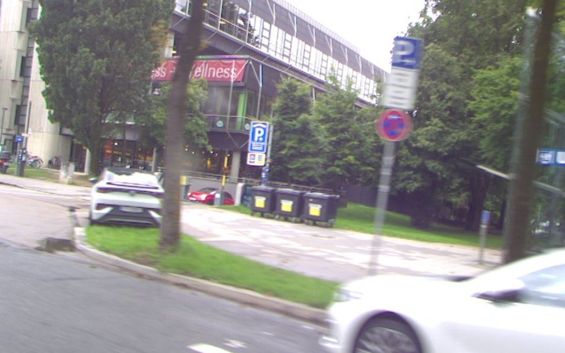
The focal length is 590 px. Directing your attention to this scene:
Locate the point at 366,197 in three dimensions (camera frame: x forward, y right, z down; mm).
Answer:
(54797, 7944, 1937)

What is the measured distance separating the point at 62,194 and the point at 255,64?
19.2 m

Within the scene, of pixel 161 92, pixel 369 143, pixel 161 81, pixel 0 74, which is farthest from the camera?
pixel 0 74

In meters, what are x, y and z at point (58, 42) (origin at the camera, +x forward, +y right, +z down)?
(34.64, -12.79, -7.39)

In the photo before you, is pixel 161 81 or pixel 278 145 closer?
pixel 278 145

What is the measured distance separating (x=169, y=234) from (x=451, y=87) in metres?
28.2

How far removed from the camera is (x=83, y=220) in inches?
686

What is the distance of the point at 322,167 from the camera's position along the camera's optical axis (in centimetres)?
3580

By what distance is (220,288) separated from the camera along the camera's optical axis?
28.2ft

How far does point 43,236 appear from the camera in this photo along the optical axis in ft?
42.1

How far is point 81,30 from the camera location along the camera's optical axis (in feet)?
113

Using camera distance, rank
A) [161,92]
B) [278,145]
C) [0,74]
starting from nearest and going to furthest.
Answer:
[278,145]
[161,92]
[0,74]

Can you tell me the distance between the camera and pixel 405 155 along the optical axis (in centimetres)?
3495

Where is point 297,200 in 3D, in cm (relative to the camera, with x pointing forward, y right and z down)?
(2459, 63, 96)

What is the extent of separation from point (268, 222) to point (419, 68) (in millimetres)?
15732

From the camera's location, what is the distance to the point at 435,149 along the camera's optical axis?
3669 centimetres

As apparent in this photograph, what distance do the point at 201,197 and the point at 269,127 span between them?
7.13 meters

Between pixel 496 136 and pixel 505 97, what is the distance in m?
1.88

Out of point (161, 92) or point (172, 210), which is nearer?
point (172, 210)

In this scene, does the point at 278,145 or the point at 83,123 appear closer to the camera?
the point at 278,145

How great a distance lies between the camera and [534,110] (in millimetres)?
7070

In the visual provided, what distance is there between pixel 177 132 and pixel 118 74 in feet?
93.8

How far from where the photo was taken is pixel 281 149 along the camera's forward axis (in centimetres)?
3105
